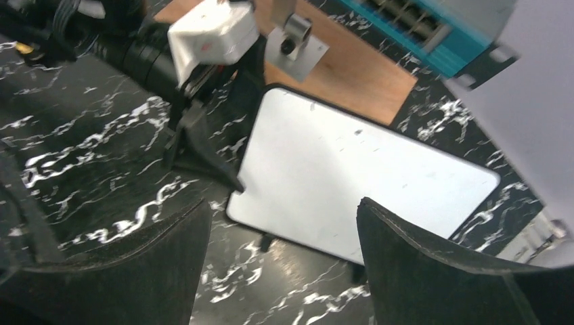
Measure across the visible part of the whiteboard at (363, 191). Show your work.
Physical size ≈ 28.9 cm
Edge pixels: (246, 150), (460, 225)
Apparent size = √((460 − 246)² + (225 − 150)²) = 227 px
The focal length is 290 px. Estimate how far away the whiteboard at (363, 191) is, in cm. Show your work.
Depth = focal length × physical size ÷ apparent size = 290 × 28.9 ÷ 227 = 36.9 cm
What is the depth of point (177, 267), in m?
0.101
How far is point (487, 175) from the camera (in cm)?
33.9
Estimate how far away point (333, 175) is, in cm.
35.7
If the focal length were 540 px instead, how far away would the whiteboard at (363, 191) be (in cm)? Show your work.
Depth = focal length × physical size ÷ apparent size = 540 × 28.9 ÷ 227 = 68.7 cm
